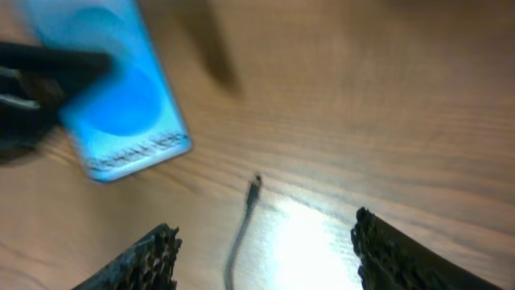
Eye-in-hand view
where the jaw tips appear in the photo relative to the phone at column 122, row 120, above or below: below
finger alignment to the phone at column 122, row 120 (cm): 10.3 left, 0.4 up
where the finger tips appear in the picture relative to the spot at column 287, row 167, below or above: below
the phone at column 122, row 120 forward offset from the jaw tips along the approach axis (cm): 11.7
